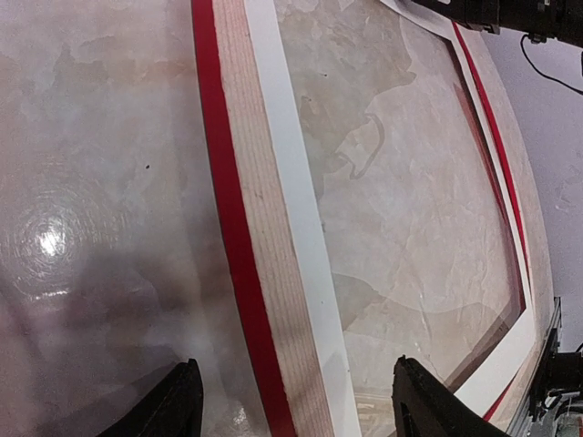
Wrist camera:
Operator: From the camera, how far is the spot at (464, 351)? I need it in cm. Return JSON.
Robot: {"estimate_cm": 20.5}
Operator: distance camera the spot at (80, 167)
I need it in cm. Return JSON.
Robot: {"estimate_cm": 8.8}
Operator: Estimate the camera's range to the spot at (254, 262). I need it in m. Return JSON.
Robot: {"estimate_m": 0.098}
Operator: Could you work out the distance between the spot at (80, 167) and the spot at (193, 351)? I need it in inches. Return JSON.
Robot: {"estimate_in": 2.8}
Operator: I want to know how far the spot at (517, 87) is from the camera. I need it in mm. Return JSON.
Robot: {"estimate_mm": 506}
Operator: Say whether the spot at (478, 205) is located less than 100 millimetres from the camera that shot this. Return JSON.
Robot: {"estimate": false}
